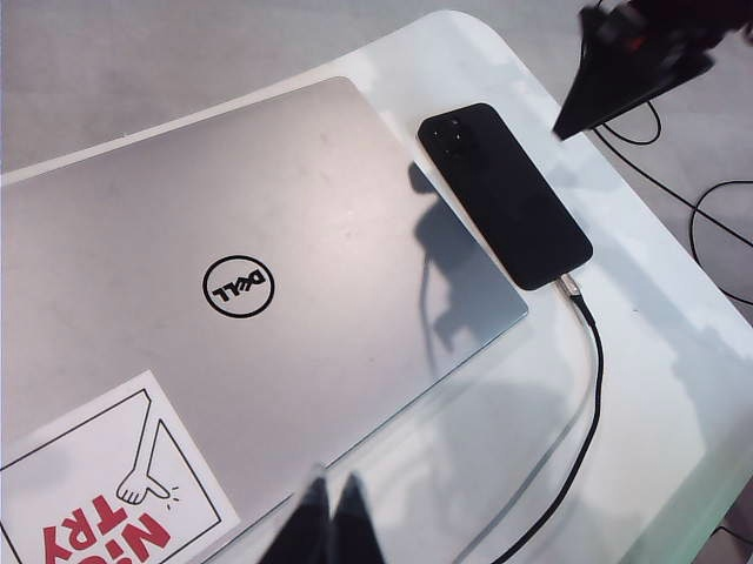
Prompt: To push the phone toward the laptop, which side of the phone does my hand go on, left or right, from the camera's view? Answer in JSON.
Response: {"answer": "right"}

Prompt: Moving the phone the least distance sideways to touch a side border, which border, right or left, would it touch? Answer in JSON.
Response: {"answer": "right"}

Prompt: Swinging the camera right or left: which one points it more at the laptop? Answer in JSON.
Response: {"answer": "left"}

